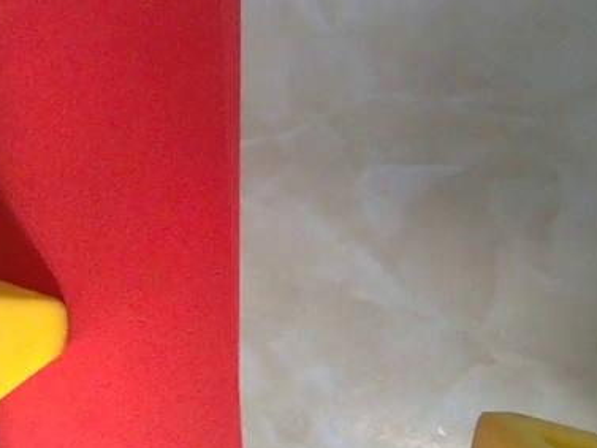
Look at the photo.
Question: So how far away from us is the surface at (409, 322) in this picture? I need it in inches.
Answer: About 5.0 inches.

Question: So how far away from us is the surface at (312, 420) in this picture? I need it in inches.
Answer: About 5.7 inches.

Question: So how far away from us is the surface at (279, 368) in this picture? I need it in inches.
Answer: About 5.9 inches.

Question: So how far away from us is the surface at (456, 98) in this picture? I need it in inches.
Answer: About 4.5 inches.

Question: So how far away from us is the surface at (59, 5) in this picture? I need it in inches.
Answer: About 6.3 inches.

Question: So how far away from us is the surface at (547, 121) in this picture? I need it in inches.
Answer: About 4.2 inches.

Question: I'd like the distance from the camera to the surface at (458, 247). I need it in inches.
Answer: About 4.7 inches.

